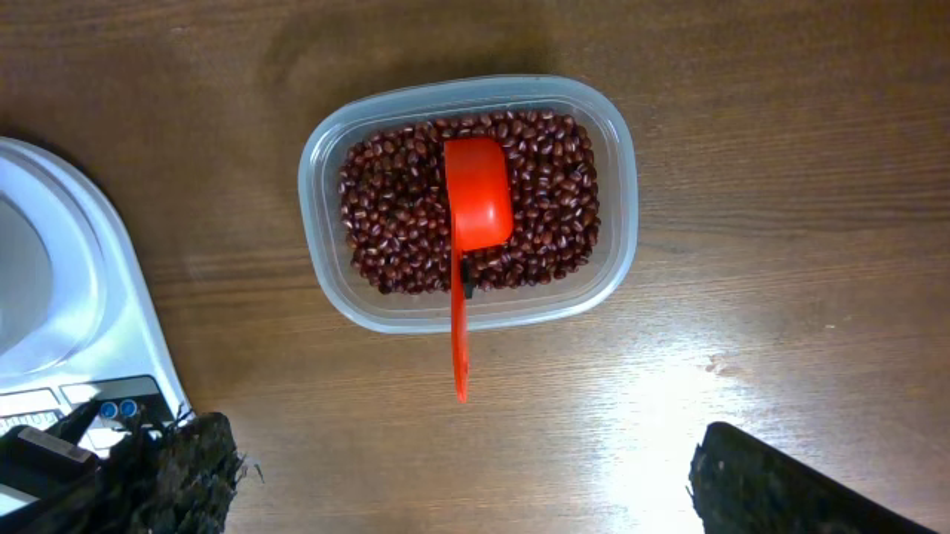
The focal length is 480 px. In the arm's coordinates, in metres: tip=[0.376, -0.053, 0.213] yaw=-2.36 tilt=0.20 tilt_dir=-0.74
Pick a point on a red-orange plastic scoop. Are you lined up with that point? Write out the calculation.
Red-orange plastic scoop: pixel (477, 177)
Going straight down, the gripper lands at: (475, 261)
Offset right in the picture ≈ 0.001 m
Offset up in the picture ≈ 0.045 m
Picture right, in the arm's axes = (cos(yaw), sin(yaw)) = (cos(-2.36), sin(-2.36)) = (-0.710, -0.704)
Picture up, in the arm's axes = (-sin(yaw), cos(yaw)) = (0.704, -0.710)
Move = offset right × picture right + offset up × picture up = 0.001 × (-0.710, -0.704) + 0.045 × (0.704, -0.710) = (0.031, -0.033) m
Goal = tip + move = (0.376, -0.053) + (0.031, -0.033) = (0.407, -0.086) m
Distance to move = √(0.031² + (-0.033)²) = 0.045 m
Lined up (within 0.02 m)? 0.045 ≥ 0.02, so no
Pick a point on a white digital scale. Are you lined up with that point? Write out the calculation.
White digital scale: pixel (83, 350)
Going straight down, the gripper lands at: (475, 261)
Offset right in the picture ≈ -0.255 m
Offset up in the picture ≈ -0.070 m
Picture right, in the arm's axes = (cos(yaw), sin(yaw)) = (cos(-2.36), sin(-2.36)) = (-0.710, -0.704)
Picture up, in the arm's axes = (-sin(yaw), cos(yaw)) = (0.704, -0.710)
Move = offset right × picture right + offset up × picture up = -0.255 × (-0.710, -0.704) + (-0.070) × (0.704, -0.710) = (0.132, 0.229) m
Goal = tip + move = (0.376, -0.053) + (0.132, 0.229) = (0.508, 0.176) m
Distance to move = √(0.132² + 0.229²) = 0.264 m
Lined up (within 0.02 m)? 0.264 ≥ 0.02, so no
